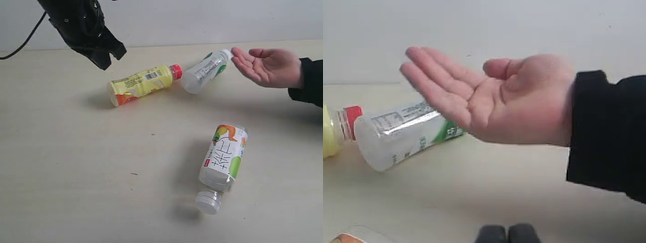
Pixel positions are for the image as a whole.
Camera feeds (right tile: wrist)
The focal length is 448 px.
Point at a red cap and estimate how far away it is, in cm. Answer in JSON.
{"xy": [352, 120], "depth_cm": 53.5}
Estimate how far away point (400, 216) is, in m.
0.440
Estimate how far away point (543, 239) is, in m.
0.400
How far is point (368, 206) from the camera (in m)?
0.457
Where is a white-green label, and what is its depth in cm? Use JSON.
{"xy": [403, 134], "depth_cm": 48.7}
